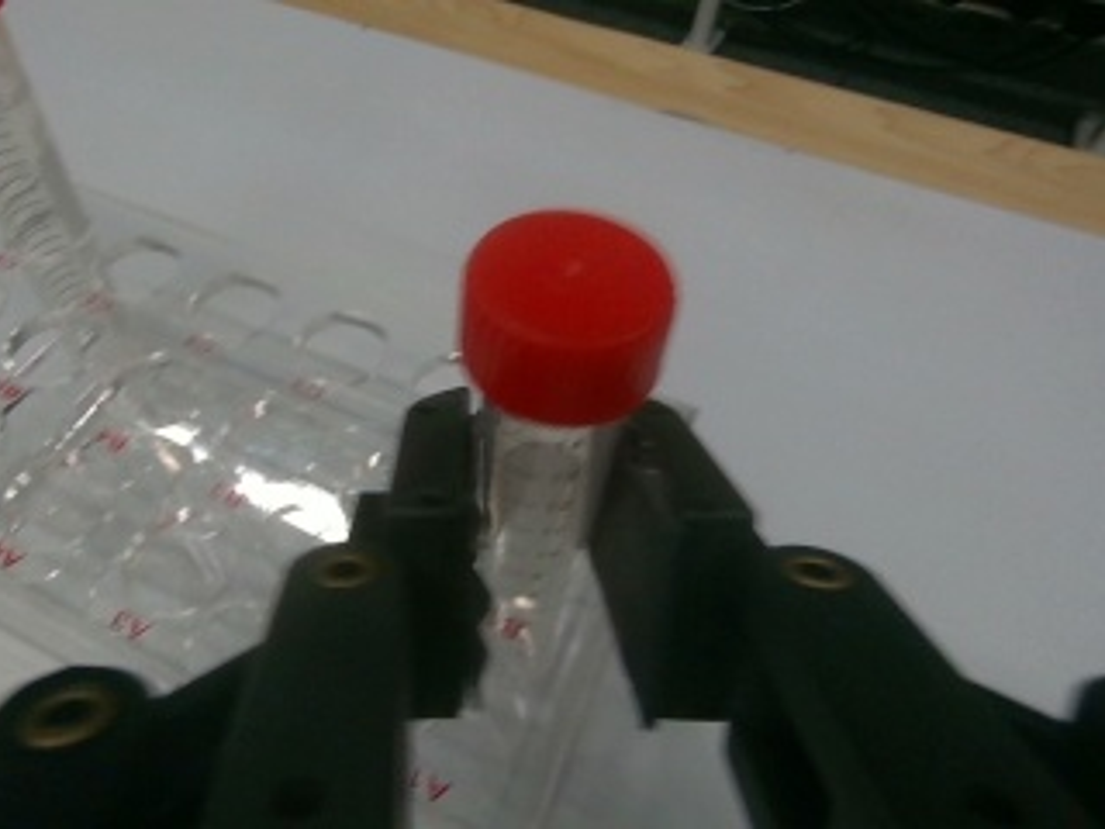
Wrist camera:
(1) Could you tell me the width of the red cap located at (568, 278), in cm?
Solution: Close to 1.6cm.
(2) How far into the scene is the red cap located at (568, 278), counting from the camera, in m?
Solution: The depth is 0.061m.
